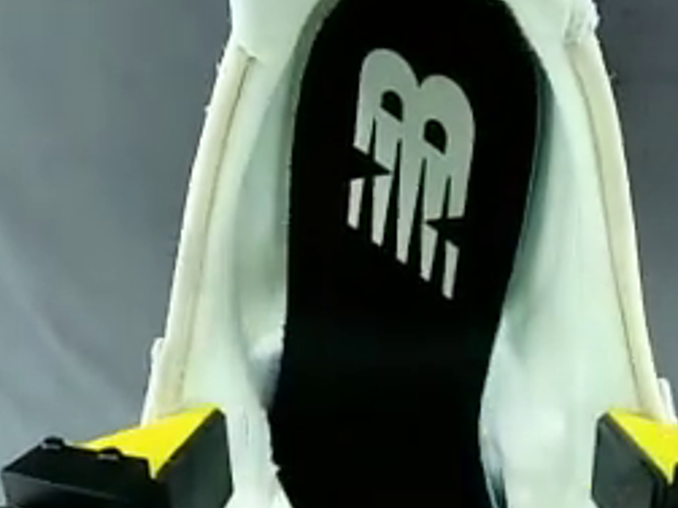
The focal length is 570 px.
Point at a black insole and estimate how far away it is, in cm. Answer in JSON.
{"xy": [414, 125], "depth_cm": 13.3}
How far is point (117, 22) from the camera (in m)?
0.178
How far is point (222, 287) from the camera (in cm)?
10.2
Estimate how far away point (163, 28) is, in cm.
17.7
